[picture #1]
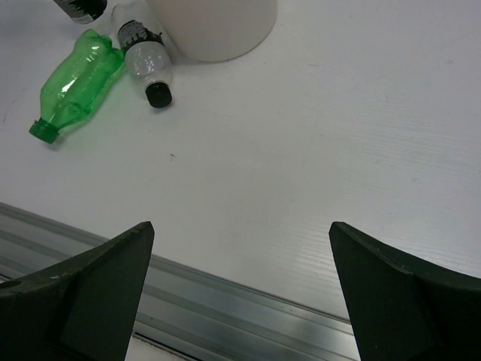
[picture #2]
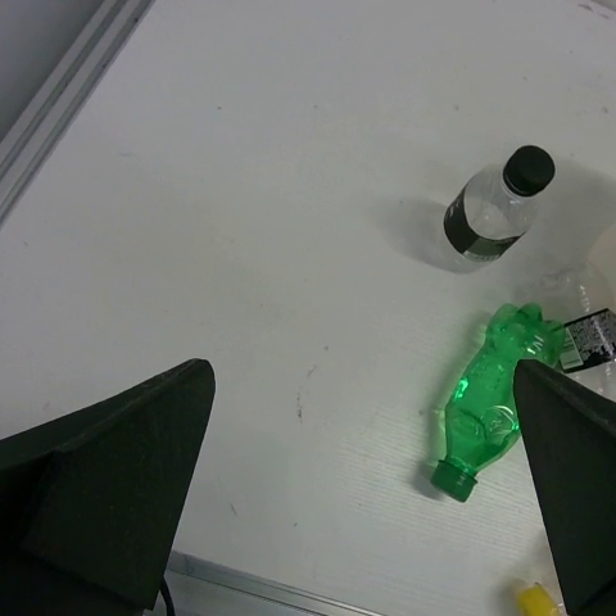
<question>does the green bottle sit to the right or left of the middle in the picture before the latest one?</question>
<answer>left</answer>
